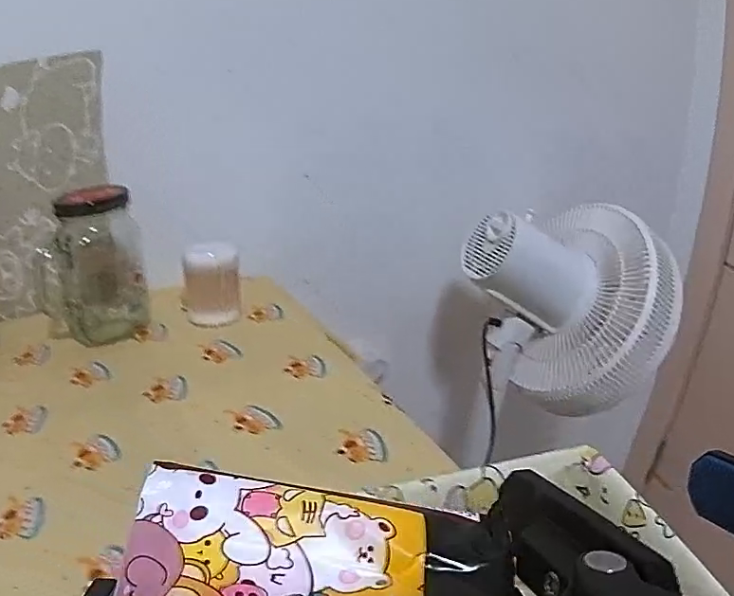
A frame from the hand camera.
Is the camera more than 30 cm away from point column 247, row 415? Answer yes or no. yes
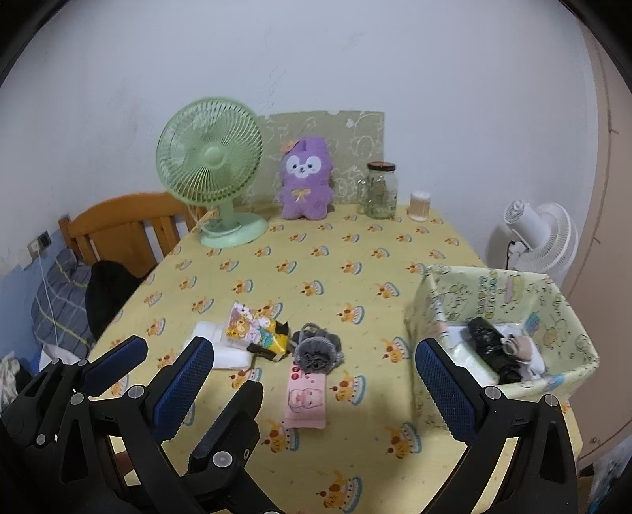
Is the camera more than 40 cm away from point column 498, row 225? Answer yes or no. yes
